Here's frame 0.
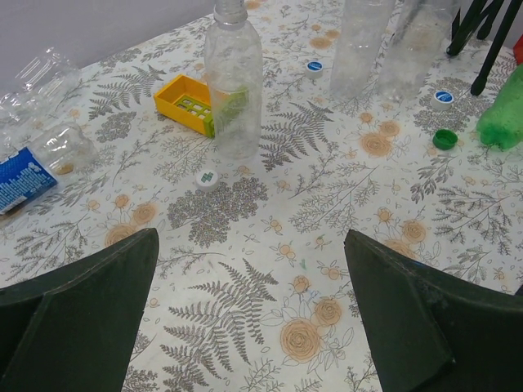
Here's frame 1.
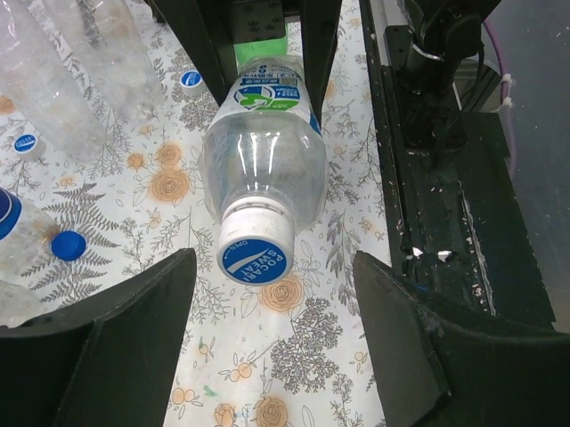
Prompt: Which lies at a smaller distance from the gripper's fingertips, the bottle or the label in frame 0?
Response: The bottle.

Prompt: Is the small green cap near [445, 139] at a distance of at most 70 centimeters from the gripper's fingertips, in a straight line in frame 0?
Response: Yes.

